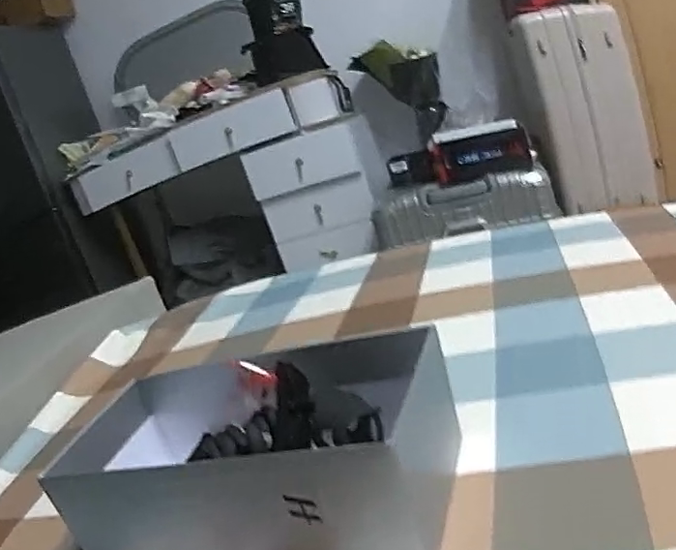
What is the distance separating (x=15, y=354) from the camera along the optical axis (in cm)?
64.5

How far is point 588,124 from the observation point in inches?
59.66

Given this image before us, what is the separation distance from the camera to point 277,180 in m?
1.795

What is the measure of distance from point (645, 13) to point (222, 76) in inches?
58.12

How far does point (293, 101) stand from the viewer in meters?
1.717

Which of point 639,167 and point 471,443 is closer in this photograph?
point 471,443

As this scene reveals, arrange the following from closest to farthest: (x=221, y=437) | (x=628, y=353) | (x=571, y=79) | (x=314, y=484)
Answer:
(x=314, y=484), (x=221, y=437), (x=628, y=353), (x=571, y=79)

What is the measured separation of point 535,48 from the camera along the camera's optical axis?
148.0cm

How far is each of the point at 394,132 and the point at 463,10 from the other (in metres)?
0.526

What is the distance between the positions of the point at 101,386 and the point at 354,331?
26.9 cm

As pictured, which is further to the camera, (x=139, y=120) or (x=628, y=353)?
(x=139, y=120)

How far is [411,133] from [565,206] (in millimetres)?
651

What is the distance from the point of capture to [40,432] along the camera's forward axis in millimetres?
486

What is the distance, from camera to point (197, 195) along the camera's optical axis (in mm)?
2299

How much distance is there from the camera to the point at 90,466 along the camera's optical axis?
11.03 inches

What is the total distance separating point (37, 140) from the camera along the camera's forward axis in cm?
190.6

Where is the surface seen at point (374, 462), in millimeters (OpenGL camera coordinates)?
(12, -61, -189)

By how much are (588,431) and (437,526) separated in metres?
0.095

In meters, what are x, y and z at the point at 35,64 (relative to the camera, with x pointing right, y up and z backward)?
(-1.107, 0.880, -1.981)

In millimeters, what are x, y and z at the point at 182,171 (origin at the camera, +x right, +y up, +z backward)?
(-478, 342, -1826)

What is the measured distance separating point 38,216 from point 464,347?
195.1 centimetres

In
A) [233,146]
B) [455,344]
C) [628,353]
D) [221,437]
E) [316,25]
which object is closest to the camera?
[221,437]
